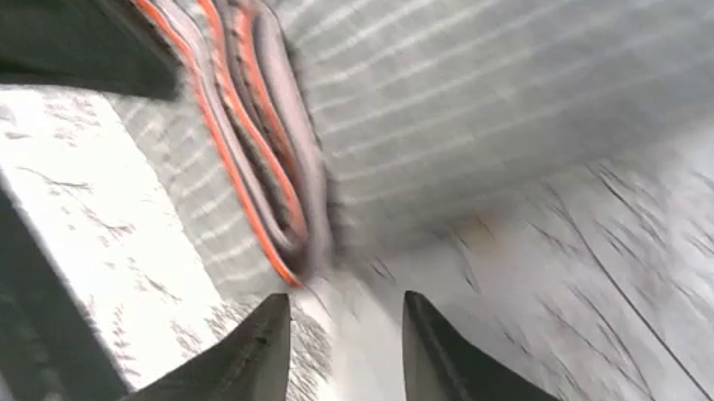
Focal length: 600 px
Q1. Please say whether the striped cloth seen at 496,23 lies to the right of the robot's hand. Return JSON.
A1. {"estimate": true}

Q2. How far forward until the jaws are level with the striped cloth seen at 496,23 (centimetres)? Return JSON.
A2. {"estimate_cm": 2.7}

